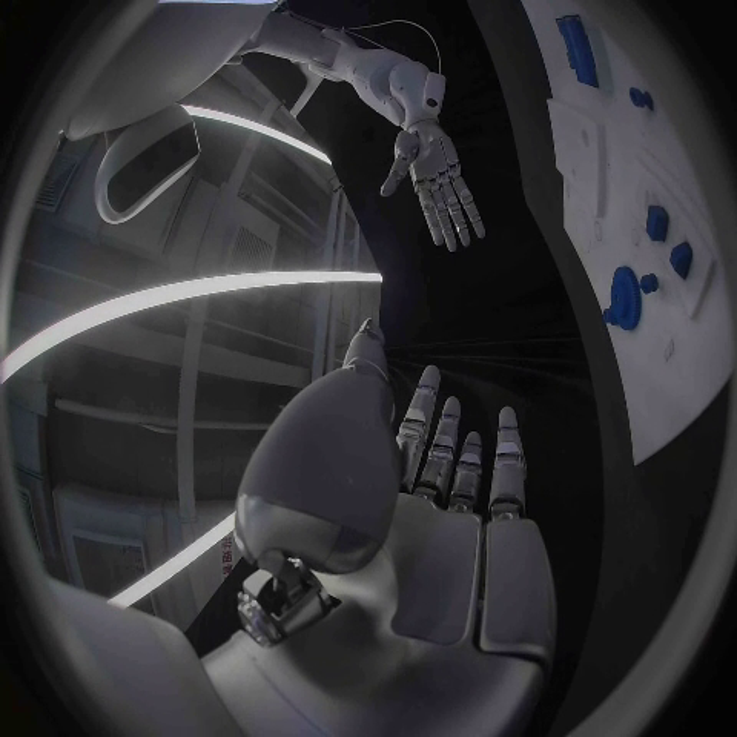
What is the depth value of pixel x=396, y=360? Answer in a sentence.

Relative to the camera, pixel x=396, y=360 sits at a depth of 1.44 meters.

